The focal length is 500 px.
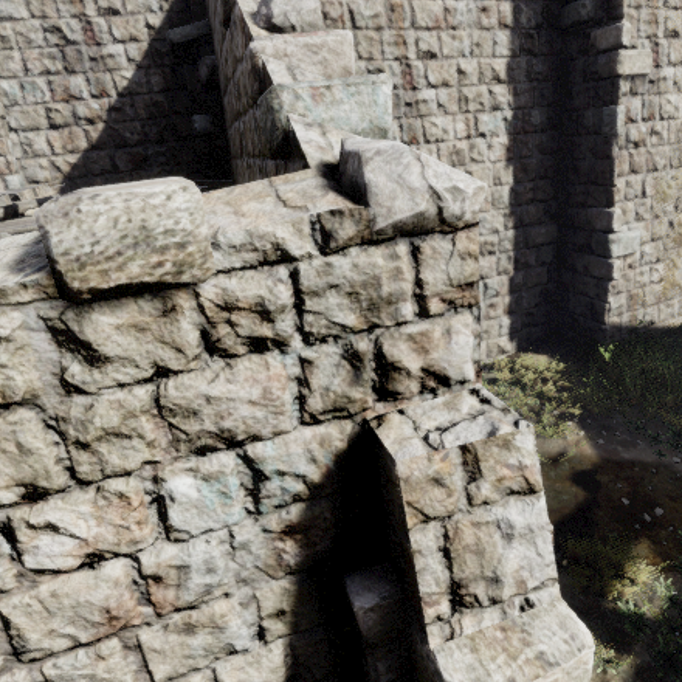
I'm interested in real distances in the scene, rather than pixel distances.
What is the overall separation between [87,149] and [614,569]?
37.6 feet

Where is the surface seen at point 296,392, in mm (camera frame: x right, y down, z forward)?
(-226, 272, 2742)

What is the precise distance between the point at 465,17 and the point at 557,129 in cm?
262

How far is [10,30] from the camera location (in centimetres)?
933

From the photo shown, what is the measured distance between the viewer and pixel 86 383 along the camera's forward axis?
246 cm

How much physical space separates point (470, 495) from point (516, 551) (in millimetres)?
416

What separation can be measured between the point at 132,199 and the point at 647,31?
864 centimetres

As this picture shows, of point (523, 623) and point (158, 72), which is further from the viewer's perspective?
point (158, 72)

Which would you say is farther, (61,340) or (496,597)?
(496,597)

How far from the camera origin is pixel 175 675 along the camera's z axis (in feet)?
10.4

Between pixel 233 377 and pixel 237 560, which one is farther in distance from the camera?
pixel 237 560

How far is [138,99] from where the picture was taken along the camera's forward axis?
33.3 ft

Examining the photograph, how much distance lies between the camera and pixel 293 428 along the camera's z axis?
2.81 m

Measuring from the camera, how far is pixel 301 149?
311 cm

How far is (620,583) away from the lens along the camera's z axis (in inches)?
217

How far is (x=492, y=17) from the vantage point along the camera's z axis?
7.52 meters

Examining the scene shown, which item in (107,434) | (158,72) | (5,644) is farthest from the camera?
(158,72)

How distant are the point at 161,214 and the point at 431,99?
6.73 m

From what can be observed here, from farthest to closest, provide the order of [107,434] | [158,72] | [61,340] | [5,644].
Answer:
[158,72], [5,644], [107,434], [61,340]

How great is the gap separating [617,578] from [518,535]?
391cm

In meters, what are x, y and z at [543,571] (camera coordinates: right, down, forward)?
(1.10, 1.23, 2.67)

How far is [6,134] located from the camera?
9763 millimetres

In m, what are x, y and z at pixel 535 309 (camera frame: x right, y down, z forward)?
(3.93, -0.66, 9.64)
